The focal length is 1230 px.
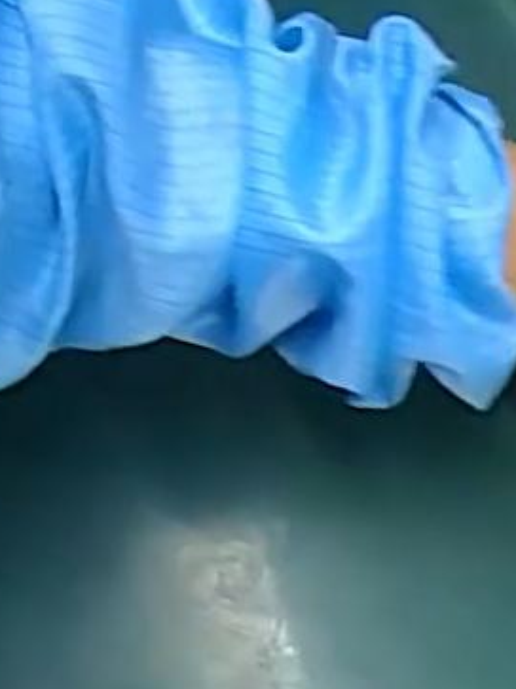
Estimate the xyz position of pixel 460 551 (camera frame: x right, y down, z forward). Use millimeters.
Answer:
(71, 73, 438)

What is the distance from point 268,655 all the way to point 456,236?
0.171 meters

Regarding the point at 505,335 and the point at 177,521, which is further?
the point at 177,521

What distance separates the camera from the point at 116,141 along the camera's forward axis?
33.1 centimetres

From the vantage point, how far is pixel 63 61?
1.058ft

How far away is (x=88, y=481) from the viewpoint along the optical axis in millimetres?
455

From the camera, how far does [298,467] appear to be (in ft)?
1.471

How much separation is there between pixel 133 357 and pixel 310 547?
0.311 feet

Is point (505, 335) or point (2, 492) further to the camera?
point (2, 492)

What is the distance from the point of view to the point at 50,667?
0.440m

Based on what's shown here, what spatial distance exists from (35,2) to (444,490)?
224 mm

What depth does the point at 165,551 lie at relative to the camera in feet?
1.465

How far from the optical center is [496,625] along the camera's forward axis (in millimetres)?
430

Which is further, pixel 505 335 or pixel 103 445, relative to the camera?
pixel 103 445

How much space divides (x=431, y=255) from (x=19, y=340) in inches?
4.89

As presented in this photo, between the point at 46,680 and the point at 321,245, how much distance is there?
0.656 ft

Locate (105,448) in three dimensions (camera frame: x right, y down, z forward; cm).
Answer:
(-5.6, 3.8, 45.6)

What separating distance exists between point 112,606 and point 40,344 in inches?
4.79

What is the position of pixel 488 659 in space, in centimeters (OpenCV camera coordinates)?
(7.9, 10.7, 42.7)

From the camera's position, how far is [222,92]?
1.152ft

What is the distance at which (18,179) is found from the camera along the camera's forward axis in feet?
1.119
